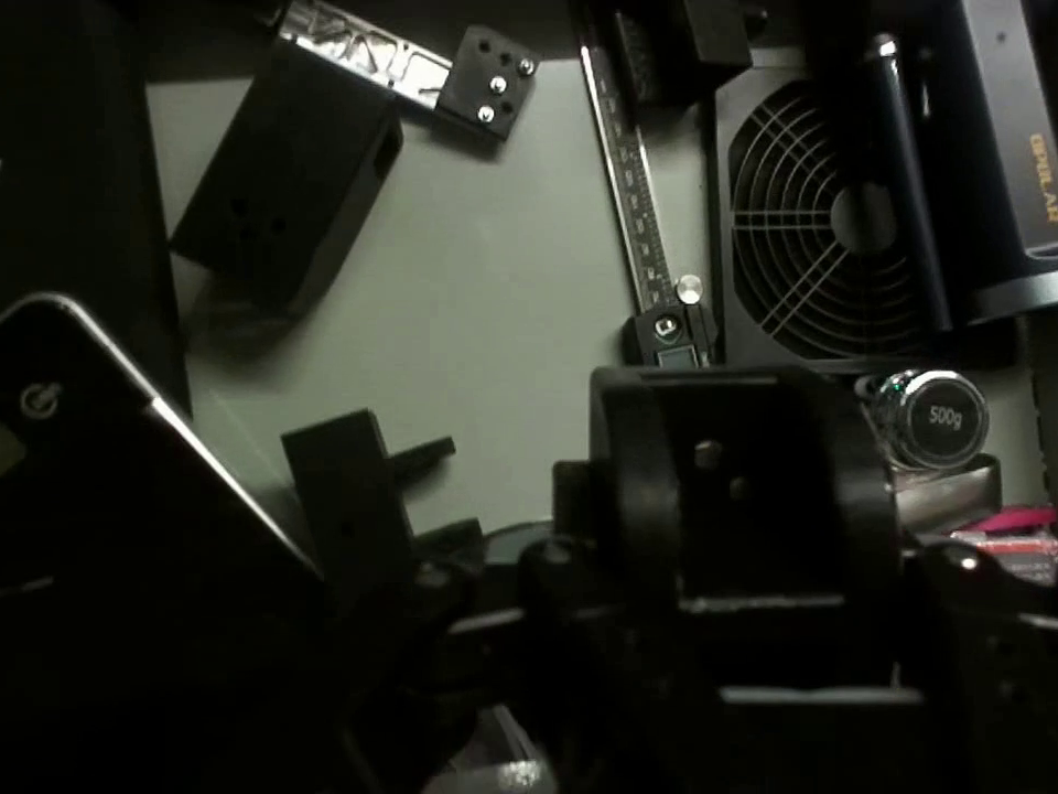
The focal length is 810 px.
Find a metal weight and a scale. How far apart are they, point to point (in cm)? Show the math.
Metal weight: pixel (940, 422), depth: about 27.7 cm
Scale: pixel (68, 539), depth: about 26.7 cm
Gap across the image: about 29.5 cm
Depth gap = 27.7 - 26.7 = 1.0 cm
Straight-line distance = sqrt(gap across the image^2 + depth gap^2) = sqrt(29.5^2 + 1.0^2) = 29.5 cm
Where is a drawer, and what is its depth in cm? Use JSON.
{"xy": [483, 287], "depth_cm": 32.2}
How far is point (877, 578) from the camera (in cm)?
12.7
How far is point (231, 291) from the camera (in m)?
0.310
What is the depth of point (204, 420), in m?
0.307
